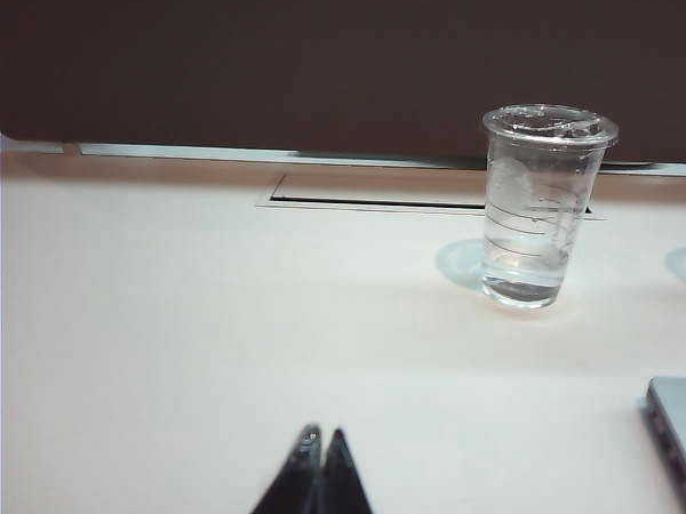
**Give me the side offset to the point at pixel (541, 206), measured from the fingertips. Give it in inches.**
right 5.0

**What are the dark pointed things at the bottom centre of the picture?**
The gripper's fingertips

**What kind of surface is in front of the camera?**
It is a smooth, white tabletop.

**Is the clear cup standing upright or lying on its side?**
The clear cup is standing upright.

